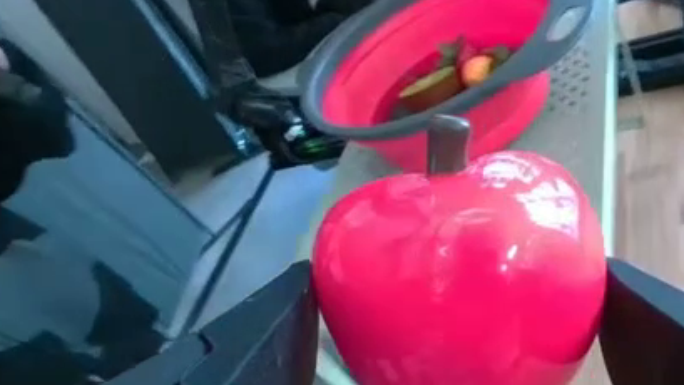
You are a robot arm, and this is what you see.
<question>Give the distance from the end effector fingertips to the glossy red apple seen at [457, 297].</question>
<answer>2.5cm</answer>
